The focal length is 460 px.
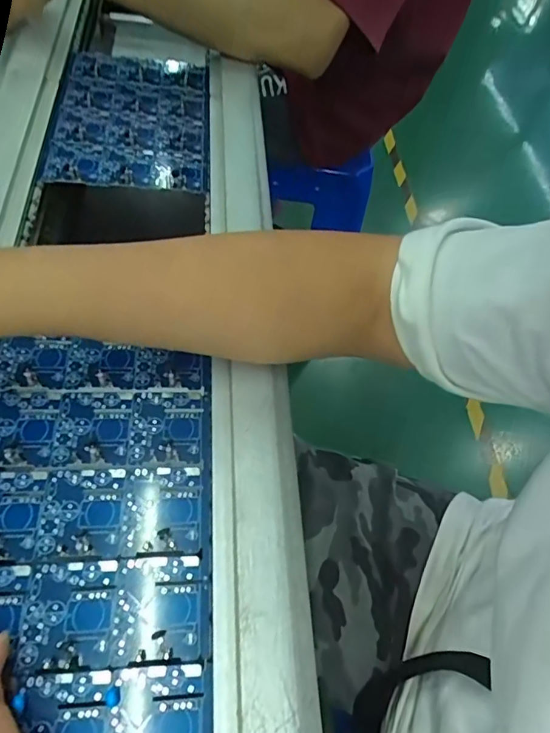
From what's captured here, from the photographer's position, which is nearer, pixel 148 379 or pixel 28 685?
pixel 28 685

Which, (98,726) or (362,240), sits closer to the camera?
(98,726)

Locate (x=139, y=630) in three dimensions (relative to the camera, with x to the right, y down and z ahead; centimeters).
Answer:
(-6.8, 13.2, 23.3)

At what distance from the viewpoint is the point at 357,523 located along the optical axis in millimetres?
400

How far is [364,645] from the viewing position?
1.236 feet

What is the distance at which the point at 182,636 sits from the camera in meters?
0.234

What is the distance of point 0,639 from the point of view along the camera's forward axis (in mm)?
210

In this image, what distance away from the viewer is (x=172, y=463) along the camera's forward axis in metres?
0.276

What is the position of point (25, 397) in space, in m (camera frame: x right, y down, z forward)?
(-0.153, 0.019, 0.283)

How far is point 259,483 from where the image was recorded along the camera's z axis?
0.868 ft

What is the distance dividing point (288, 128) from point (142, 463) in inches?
29.00

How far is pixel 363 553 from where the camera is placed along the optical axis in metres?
0.392

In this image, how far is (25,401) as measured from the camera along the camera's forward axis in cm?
28.2

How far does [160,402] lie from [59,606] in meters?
0.121

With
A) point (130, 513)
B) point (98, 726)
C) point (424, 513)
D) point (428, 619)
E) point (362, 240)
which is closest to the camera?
point (98, 726)

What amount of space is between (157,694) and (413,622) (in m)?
0.231

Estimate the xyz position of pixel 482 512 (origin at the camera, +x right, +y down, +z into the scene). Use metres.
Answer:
(0.198, 0.139, 0.442)

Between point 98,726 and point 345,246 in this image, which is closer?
point 98,726

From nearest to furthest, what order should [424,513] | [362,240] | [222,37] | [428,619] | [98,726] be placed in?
[98,726], [362,240], [428,619], [424,513], [222,37]

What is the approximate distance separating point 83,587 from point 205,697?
81 mm

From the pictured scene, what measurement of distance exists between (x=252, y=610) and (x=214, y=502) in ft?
0.197

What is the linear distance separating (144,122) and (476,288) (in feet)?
1.149

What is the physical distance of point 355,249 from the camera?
0.932 ft
